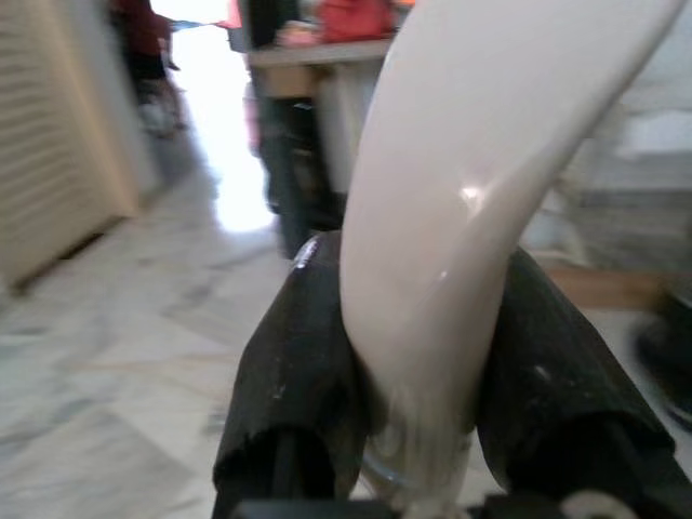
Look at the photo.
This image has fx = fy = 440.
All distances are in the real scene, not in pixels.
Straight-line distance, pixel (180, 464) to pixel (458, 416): one thousand four millimetres.
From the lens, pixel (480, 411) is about sixty-nine millimetres away.
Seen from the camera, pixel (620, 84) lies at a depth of seventy-two millimetres.
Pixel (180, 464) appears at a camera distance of nine hundred six millimetres.
